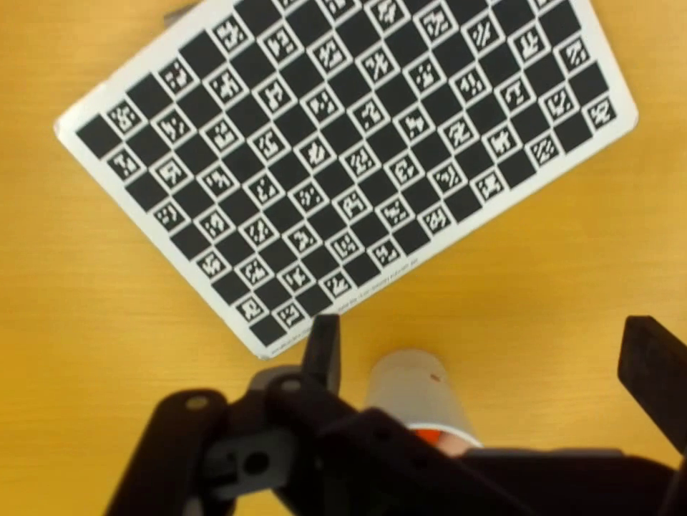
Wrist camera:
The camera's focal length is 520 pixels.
Distance from camera to pixel [260, 329] minus distance to the white cup seen at [416, 390]: what is it, in centimeters? Answer: Estimated 6 cm.
How far is it from the white cup seen at [416, 390] over to the board seen at [353, 153], in centimeters? Answer: Best guess: 15 cm.
Let me know the depth of pixel [481, 183]. Use centimeters. Answer: I'd estimate 33 cm.
